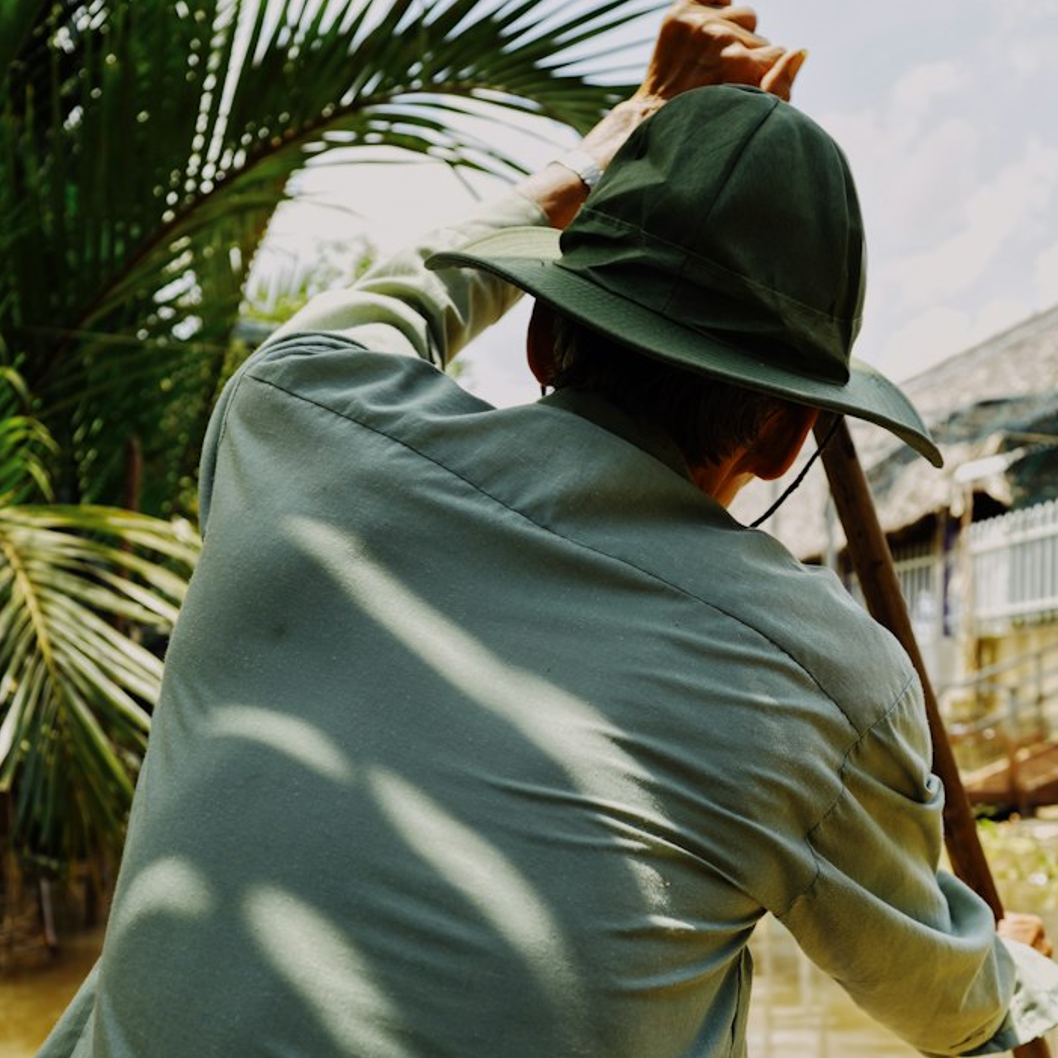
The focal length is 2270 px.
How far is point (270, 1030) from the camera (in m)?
1.195
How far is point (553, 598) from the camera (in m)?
1.271
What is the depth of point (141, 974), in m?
1.234
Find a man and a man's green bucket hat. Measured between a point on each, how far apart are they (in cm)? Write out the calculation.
Man: at (459, 974), depth ≈ 120.5 cm
Man's green bucket hat: at (722, 258), depth ≈ 131.1 cm
Gap across the image ≈ 43.2 cm
Depth gap = 131.1 - 120.5 = 10.6 cm
Straight-line distance = sqrt(gap across the image^2 + depth gap^2) = sqrt(43.2^2 + 10.6^2) = 44.5 cm
